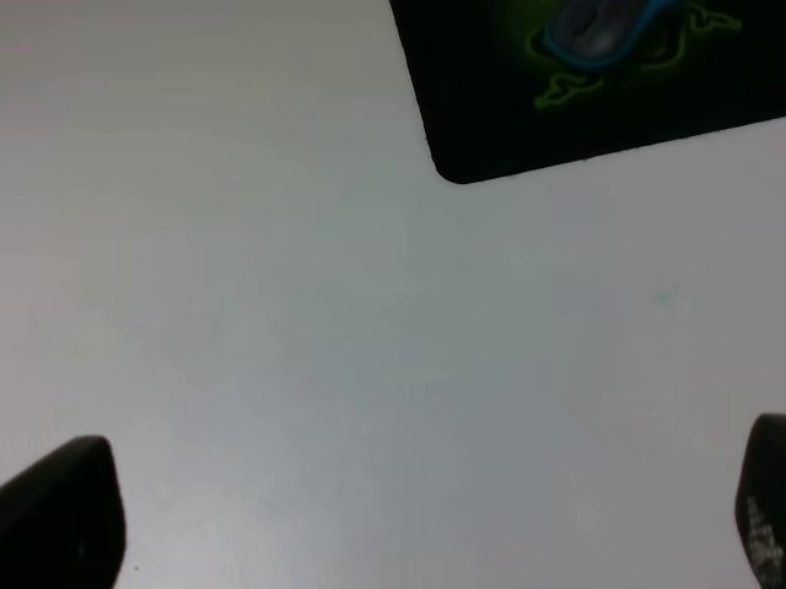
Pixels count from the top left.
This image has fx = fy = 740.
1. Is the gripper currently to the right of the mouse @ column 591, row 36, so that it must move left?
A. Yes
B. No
B
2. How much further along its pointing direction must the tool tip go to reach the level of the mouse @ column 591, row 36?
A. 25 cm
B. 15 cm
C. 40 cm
C
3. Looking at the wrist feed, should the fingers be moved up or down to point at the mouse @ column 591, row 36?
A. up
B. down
A
